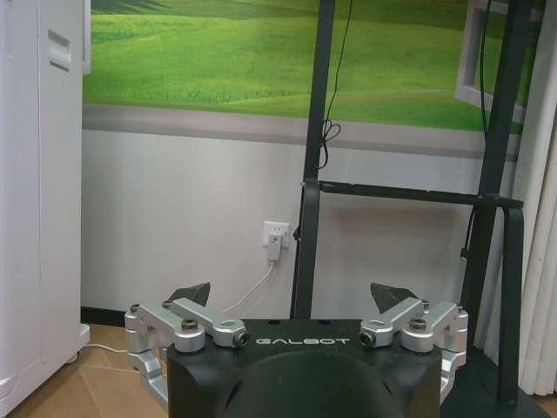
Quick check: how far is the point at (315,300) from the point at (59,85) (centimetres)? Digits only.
96.0

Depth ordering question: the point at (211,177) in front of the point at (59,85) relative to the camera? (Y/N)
N

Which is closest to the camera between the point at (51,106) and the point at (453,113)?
point at (51,106)

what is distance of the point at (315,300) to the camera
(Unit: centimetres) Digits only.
117.4

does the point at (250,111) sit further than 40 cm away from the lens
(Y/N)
Y

